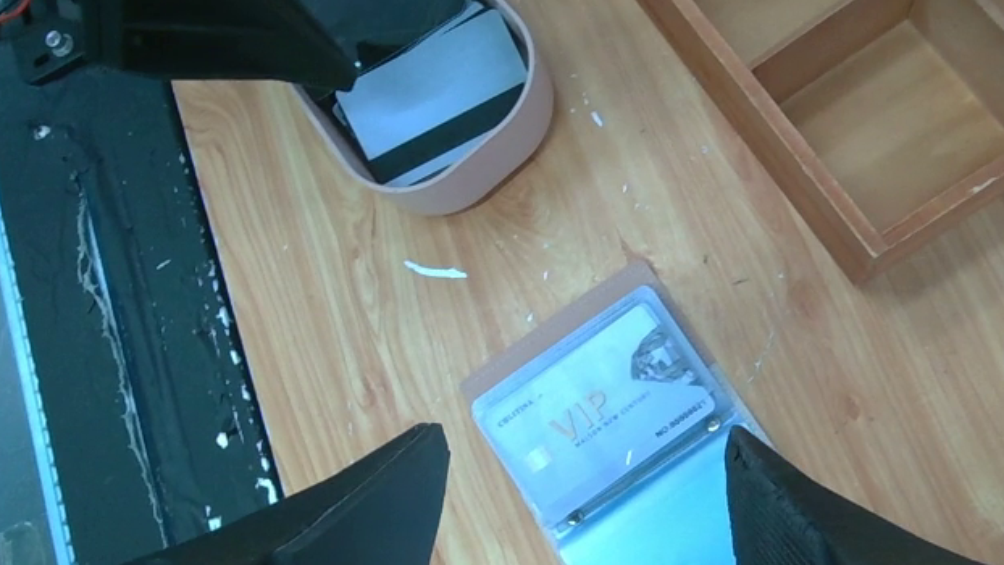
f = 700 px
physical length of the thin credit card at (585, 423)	93 millimeters.
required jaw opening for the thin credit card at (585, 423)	58 millimeters.
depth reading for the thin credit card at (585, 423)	295 millimeters.
